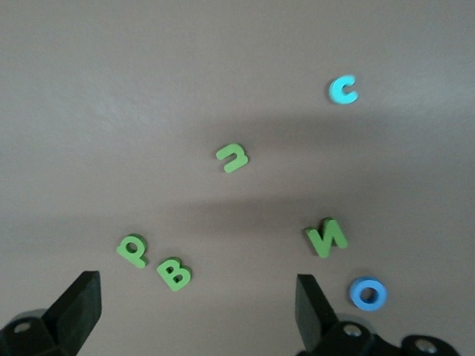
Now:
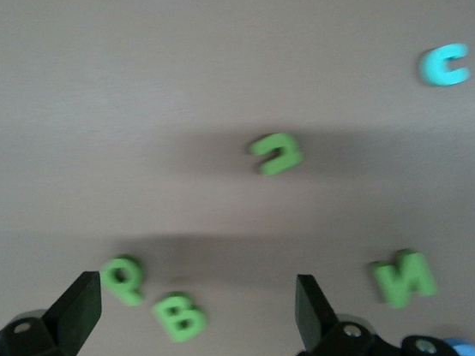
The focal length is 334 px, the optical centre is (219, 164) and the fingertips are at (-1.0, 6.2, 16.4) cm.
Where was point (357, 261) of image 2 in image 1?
[295, 228]
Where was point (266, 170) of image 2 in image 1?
[226, 169]
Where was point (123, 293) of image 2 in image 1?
[133, 260]
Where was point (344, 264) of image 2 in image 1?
[286, 231]
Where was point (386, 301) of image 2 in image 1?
[315, 254]
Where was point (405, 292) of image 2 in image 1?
[327, 247]
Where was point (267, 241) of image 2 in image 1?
[232, 217]
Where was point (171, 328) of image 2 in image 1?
[168, 281]
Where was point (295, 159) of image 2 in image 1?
[244, 161]
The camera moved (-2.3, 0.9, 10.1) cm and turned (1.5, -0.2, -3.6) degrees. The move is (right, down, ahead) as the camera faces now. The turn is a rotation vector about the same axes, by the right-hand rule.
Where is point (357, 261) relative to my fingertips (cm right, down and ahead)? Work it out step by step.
In image 1: (295, 228)
Lens distortion: small
Without the rotation = (295, 228) rotated by (-1.5, 0.2, 3.6) degrees = (292, 242)
Parallax in x = 292 - 357 = -65 px
Pixels from centre = 292 - 219 = 73 px
Depth = (focal length × move right - pixels from centre × move ahead) / parallax = (334 × (-2.3) - 73 × 10.1) / (-65) = (-768.2 - 737.3) / (-65) = -1505.5 / (-65) = 23.2 cm
Right of the camera ≈ 9.7 cm
Down from the camera ≈ 6.8 cm
Offset = (right, down, depth) - fingertips = (9.7, 6.8, 23.2) - (-1.0, 6.2, 16.4) = (10.7, 0.6, 6.8) cm
Is that point where the fingertips would close? no
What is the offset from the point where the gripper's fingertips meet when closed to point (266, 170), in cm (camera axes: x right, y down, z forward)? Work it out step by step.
In image 1: (226, 169)
Lens distortion: small
Without the rotation = (226, 169) rotated by (-1.5, 0.2, 3.6) degrees = (227, 178)
Parallax in x = 227 - 266 = -39 px
Pixels from centre = 227 - 219 = 8 px
Depth = (focal length × move right - pixels from centre × move ahead) / parallax = (334 × (-2.3) - 8 × 10.1) / (-39) = (-768.2 - 80.8) / (-39) = -849 / (-39) = 21.8 cm
Right of the camera = (x - centre x) × depth / focal length = (266 - 219) × 21.8 / 334 = 3.1 cm
Down from the camera = (y - centre y) × depth / focal length = (170 - 164) × 21.8 / 334 = 0.4 cm
Offset = (right, down, depth) - fingertips = (3.1, 0.4, 21.8) - (-1.0, 6.2, 16.4) = (4.1, -5.8, 5.4) cm
Is that point where the fingertips would close? no
